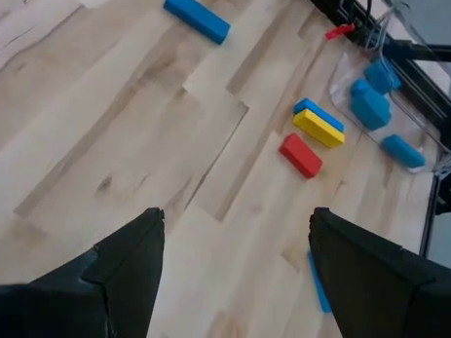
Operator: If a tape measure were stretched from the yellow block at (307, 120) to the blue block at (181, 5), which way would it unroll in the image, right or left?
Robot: Left
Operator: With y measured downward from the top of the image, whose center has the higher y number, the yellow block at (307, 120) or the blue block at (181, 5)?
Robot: The yellow block
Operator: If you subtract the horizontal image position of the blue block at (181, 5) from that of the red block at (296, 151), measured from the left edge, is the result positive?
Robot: Yes
